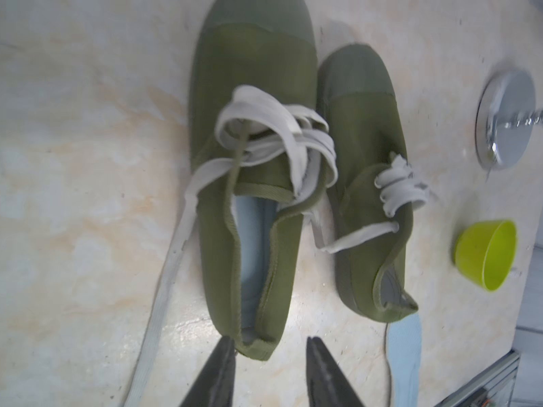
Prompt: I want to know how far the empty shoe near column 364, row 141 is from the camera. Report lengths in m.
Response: About 0.210 m

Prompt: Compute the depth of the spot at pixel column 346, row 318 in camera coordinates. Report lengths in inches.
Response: About 11.6 in

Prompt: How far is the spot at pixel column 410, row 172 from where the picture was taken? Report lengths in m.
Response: About 0.195 m

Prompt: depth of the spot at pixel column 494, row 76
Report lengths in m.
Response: About 0.385 m

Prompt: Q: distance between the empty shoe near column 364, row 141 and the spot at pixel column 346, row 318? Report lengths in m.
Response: About 0.209 m

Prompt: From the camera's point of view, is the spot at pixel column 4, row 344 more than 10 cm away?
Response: Yes

